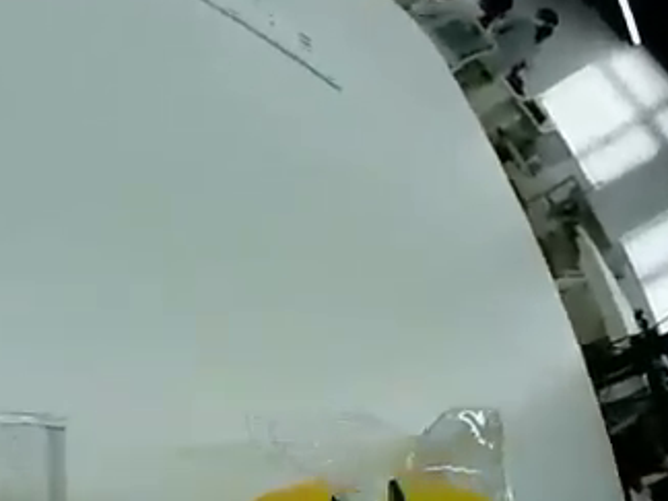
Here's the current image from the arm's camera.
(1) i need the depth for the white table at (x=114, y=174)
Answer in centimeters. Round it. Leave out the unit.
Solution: 14
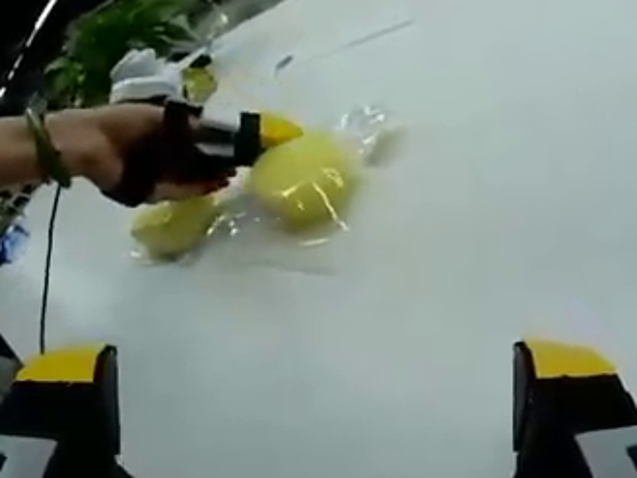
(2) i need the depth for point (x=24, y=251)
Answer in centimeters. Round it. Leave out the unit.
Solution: 96
